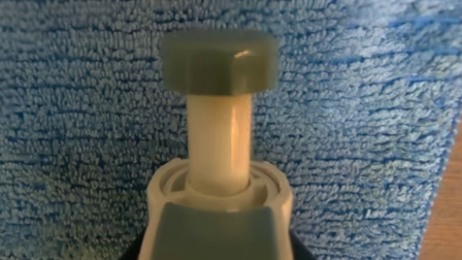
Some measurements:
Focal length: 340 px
Prompt: Move the jaws to point at the pipette near (219, 60): how far each way? Answer in a sentence.
Response: You point straight at the pipette near (219, 60) after moving 0.1 inches right and 2.1 inches up.

